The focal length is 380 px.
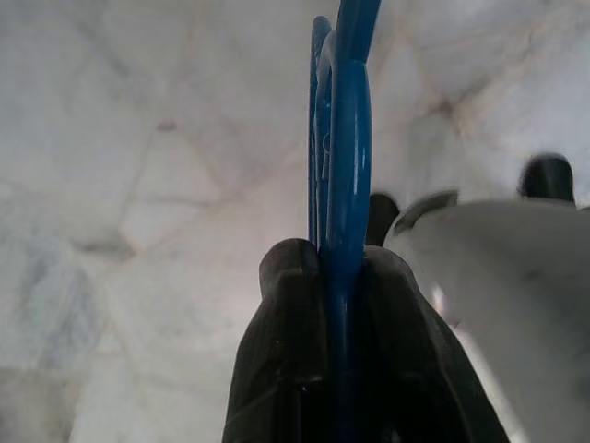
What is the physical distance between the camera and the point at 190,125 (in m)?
0.65

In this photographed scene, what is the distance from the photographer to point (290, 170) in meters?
0.65

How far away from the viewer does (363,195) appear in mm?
73

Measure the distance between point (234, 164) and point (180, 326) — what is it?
31.7 centimetres

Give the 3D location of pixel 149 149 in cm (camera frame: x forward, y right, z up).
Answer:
(66.5, -26.7, 13.0)

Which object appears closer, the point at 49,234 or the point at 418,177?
the point at 418,177

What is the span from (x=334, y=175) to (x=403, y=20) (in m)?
0.63

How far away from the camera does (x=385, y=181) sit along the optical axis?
0.63m

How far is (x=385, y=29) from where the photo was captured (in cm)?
59.9

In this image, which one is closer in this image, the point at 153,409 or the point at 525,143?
the point at 525,143

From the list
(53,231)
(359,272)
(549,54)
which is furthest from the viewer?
(53,231)

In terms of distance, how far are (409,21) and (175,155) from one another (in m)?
0.45

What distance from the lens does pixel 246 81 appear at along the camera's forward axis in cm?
63.6

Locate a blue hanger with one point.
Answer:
(346,138)

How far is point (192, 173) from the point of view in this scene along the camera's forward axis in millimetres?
662

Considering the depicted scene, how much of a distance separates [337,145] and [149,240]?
676mm

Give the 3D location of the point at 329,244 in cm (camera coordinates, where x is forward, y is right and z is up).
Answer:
(7.6, 0.6, -0.4)

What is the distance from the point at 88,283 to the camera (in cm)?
70.9
